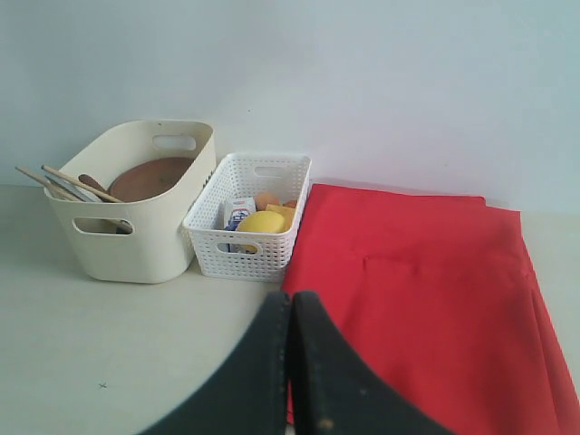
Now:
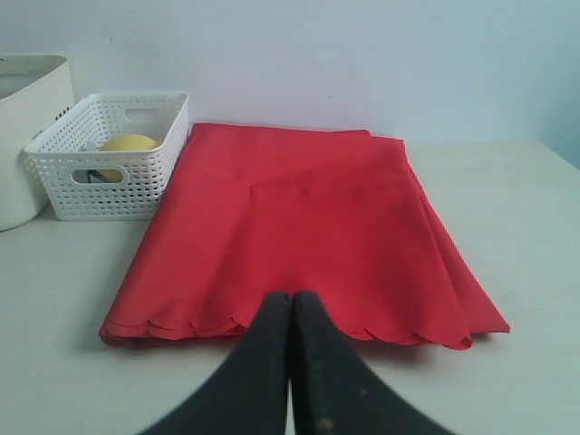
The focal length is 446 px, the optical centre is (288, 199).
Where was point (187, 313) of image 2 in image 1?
hidden
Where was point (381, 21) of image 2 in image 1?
[505, 101]
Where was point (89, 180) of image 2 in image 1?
[229, 250]
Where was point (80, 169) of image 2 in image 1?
[223, 242]
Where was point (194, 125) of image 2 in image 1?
[314, 185]
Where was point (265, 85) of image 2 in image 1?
[382, 152]
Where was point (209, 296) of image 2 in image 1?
hidden
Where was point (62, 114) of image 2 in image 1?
[207, 180]
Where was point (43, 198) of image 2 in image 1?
[191, 254]
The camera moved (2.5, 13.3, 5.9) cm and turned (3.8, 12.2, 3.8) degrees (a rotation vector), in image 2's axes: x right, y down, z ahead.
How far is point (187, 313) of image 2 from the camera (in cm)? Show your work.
Same point in image 1: hidden, so can't triangulate
Estimated depth ≈ 36.4 cm
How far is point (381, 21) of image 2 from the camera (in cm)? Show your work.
Same point in image 1: (505, 101)
Lens distortion: small
With the camera's turn undone = (505, 101) rotated by (-3.8, -12.2, -3.8) degrees = (390, 128)
Parallax in y = 128 - 21 = 107 px
Pixels from centre = 128 - 199 = -71 px
Depth = (focal length × move down - pixels from centre × move ahead) / parallax = (446 × 13.3 - (-71) × 5.9) / 107 = (5931.8 - (-418.9)) / 107 = 6350.7 / 107 = 59.4 cm
